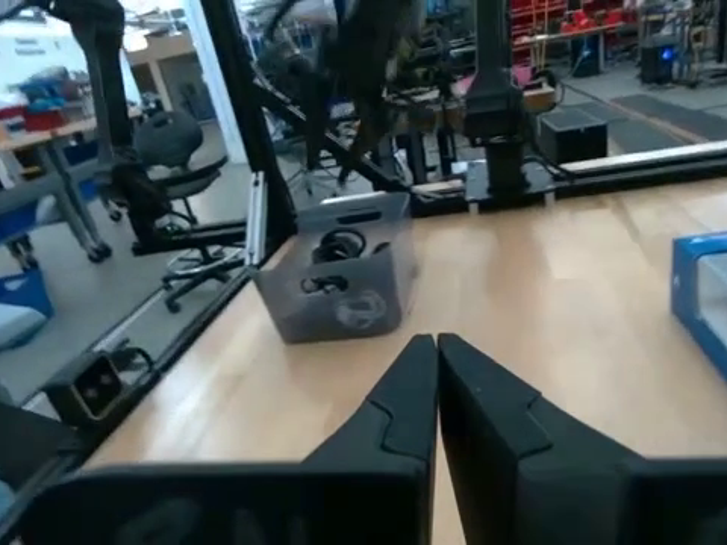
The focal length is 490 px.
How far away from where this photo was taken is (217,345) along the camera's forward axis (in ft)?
1.69

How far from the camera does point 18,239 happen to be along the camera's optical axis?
3381 millimetres

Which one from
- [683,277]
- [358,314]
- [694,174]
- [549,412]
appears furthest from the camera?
[694,174]

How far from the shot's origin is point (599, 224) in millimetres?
578

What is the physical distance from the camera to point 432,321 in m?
0.46

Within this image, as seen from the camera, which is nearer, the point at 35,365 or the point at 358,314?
the point at 358,314

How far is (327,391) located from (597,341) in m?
0.22

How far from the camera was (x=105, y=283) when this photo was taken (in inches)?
131.08

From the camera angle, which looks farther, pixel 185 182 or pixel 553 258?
pixel 185 182

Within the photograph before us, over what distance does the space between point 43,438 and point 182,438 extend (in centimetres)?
13.1

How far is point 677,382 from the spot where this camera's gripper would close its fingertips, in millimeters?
290

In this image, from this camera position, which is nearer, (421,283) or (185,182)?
(421,283)

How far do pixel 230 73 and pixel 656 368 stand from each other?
640 mm

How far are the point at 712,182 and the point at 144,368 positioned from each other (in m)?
0.72

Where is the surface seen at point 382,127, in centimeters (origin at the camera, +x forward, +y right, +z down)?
(47.7, 1.9, -14.1)

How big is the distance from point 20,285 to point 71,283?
707mm

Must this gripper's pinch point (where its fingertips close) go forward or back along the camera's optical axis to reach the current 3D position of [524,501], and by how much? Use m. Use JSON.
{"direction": "back", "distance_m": 0.052}

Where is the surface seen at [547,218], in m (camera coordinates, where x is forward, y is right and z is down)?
(0.629, 0.242, -0.071)

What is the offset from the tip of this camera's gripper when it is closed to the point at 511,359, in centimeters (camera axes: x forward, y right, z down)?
(27.4, 10.0, 5.1)

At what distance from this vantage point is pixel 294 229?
798 millimetres

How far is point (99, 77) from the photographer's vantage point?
74.3 centimetres

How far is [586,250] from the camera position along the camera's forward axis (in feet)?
1.72

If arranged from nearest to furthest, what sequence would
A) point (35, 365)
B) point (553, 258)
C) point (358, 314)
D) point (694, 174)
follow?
point (358, 314)
point (553, 258)
point (694, 174)
point (35, 365)

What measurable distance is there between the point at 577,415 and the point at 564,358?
6.4 cm

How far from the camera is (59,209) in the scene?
141.53 inches

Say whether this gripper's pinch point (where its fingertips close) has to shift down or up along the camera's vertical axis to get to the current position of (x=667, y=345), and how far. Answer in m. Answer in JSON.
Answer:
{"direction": "down", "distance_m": 0.037}

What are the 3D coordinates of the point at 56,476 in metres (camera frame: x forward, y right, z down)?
(0.376, -0.226, 0.151)
